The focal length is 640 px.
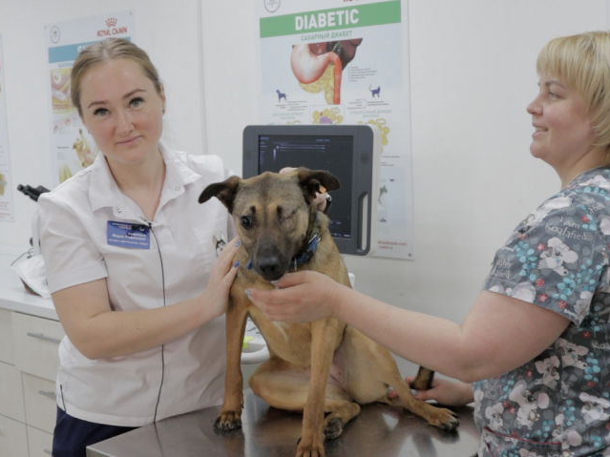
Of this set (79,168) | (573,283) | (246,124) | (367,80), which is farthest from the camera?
(79,168)

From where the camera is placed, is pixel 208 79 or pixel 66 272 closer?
pixel 66 272

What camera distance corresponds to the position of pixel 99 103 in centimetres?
152

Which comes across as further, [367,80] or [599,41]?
[367,80]

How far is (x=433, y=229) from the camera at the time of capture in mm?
2346

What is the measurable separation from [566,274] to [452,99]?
133cm

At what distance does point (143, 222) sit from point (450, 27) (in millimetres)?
1289

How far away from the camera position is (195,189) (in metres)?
1.66

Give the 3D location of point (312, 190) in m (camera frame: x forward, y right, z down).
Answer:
(1.53, 0.02, -0.09)

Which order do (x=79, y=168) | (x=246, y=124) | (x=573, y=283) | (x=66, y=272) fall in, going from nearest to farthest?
(x=573, y=283)
(x=66, y=272)
(x=246, y=124)
(x=79, y=168)

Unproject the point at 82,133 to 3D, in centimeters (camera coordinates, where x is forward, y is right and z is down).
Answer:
(345, -118, -51)

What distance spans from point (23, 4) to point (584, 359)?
3630 mm

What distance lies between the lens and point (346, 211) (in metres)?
2.10

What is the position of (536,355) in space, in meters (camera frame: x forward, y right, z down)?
(1.07, 0.39, 0.21)

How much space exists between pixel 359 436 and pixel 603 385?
0.66m

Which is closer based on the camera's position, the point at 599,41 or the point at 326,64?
the point at 599,41

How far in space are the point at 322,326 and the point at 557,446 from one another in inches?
23.0

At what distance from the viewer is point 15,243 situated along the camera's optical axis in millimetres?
3929

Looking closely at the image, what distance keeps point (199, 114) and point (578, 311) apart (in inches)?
89.2

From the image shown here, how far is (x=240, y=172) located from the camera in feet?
9.50

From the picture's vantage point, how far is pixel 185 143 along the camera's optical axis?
3072mm

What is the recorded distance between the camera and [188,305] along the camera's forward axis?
4.89 feet

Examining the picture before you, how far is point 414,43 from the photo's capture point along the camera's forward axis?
228 centimetres
